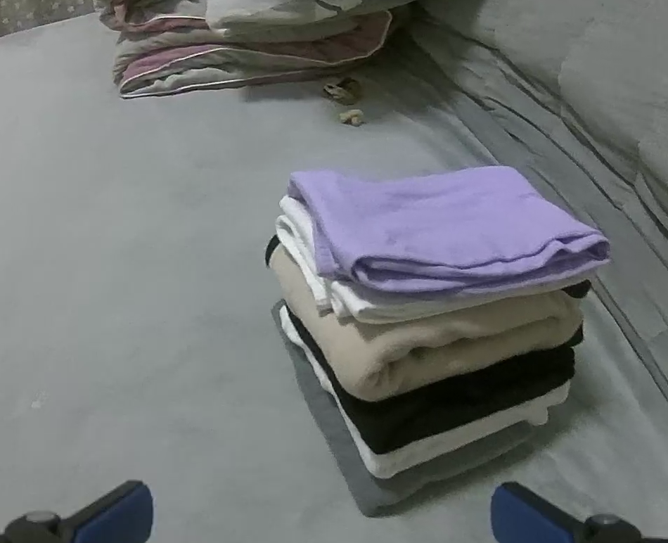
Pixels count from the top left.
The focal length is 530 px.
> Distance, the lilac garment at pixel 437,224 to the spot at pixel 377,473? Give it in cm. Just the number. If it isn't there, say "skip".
15.2
